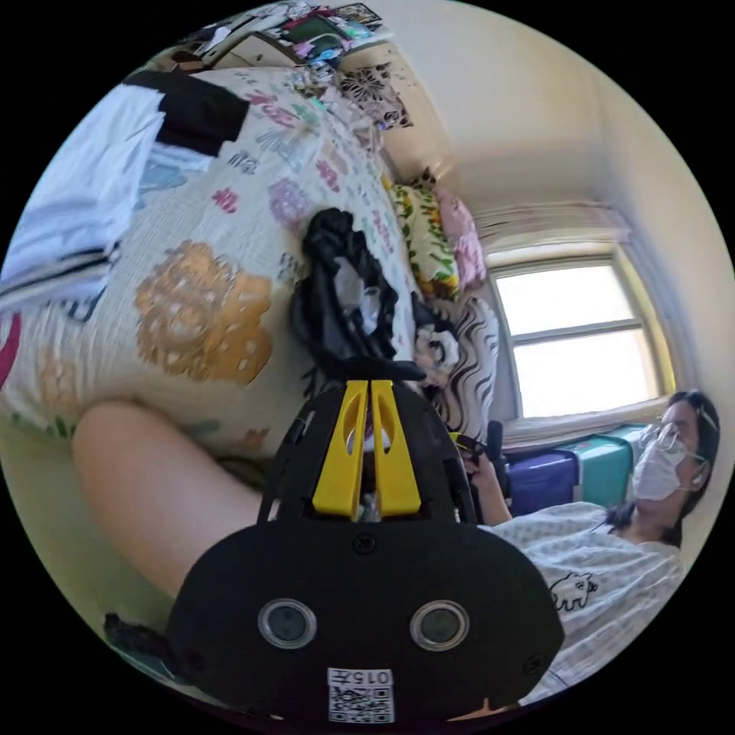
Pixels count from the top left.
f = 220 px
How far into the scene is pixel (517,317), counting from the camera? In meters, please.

It's 1.563 m away.

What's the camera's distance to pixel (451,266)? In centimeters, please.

Somewhere near 121.2 cm.

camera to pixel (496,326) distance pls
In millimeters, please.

Its depth is about 1256 mm.

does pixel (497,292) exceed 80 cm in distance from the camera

yes

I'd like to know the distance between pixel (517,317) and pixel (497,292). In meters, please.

0.277 m

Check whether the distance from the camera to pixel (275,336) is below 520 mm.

yes

